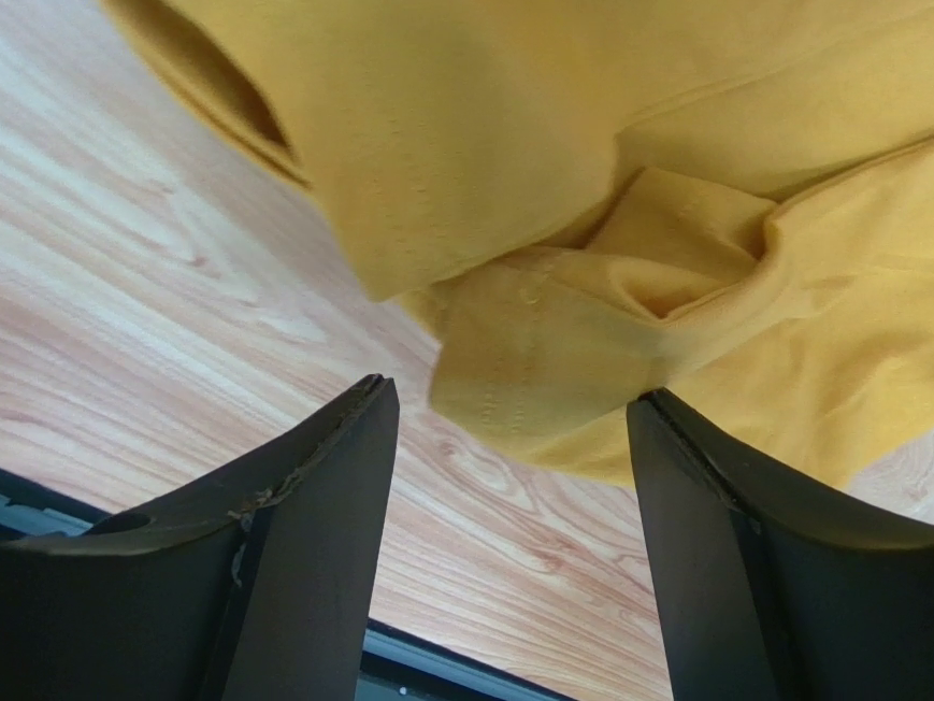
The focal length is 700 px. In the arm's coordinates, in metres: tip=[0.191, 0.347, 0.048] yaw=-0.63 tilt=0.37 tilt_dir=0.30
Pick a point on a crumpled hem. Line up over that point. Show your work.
Crumpled hem: at (559, 346)
Going straight down, the gripper lands at: (508, 391)
Offset right in the picture: about 0.011 m
Offset up in the picture: about 0.013 m
Picture right, in the arm's axes = (cos(yaw), sin(yaw)) = (cos(-0.63), sin(-0.63)) = (0.808, -0.589)
Picture up, in the arm's axes = (-sin(yaw), cos(yaw)) = (0.589, 0.808)
Move = offset right * picture right + offset up * picture up = 0.011 * (0.808, -0.589) + 0.013 * (0.589, 0.808) = (0.017, 0.004) m
Target = tip + move = (0.191, 0.347) + (0.017, 0.004) = (0.208, 0.351) m
Distance to move = sqrt(0.017^2 + 0.004^2) = 0.017 m
Lined up to begin with (within 0.02 m)? 0.017 < 0.02, so yes
